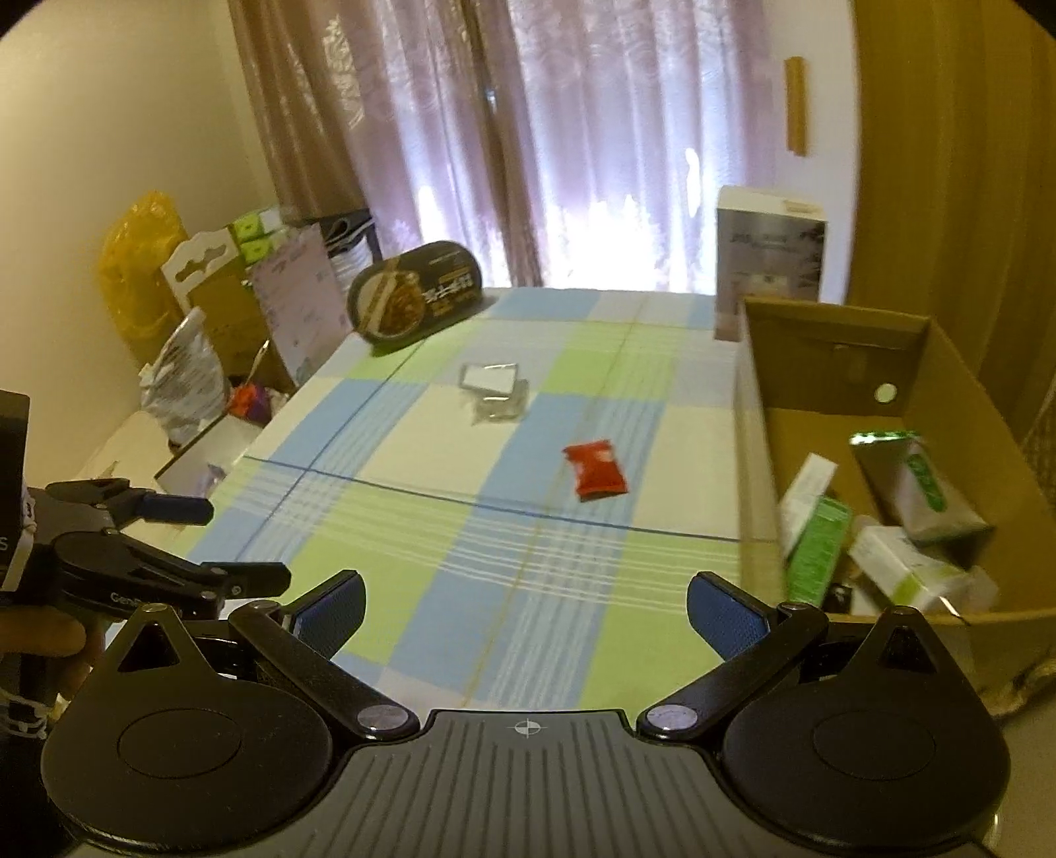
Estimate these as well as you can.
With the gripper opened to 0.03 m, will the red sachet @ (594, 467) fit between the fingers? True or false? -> False
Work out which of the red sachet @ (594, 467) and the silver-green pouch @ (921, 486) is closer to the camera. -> That would be the silver-green pouch.
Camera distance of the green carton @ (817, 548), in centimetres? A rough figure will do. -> Around 29 cm.
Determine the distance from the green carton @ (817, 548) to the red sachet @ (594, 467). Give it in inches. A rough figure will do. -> 8 in
